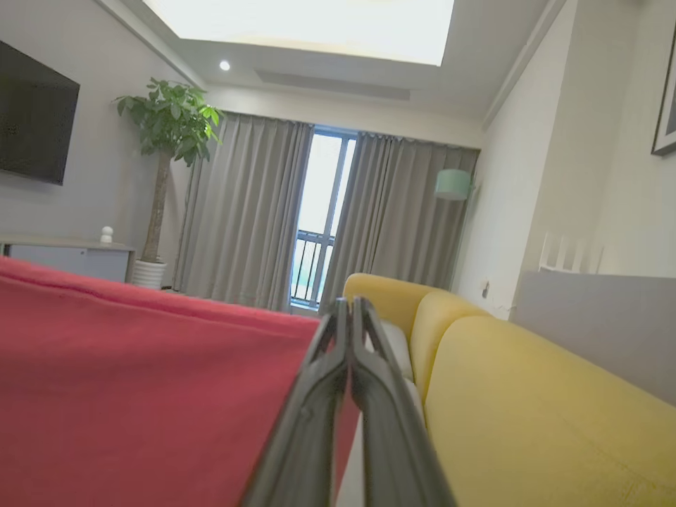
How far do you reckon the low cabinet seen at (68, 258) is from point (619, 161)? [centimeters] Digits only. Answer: 310.4
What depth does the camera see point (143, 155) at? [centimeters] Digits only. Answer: 325.7
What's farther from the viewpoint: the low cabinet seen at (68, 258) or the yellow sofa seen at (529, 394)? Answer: low cabinet
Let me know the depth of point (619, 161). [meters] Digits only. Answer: 1.410
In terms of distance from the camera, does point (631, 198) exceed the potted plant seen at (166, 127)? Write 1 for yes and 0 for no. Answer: 0
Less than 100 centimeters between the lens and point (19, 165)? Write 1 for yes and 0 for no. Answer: 0
